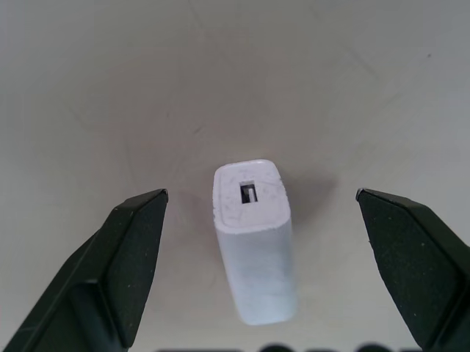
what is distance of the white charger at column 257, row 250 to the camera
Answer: About 8.5 cm
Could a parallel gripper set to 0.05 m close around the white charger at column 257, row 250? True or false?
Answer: True
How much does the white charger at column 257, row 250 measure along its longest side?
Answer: About 5.9 cm
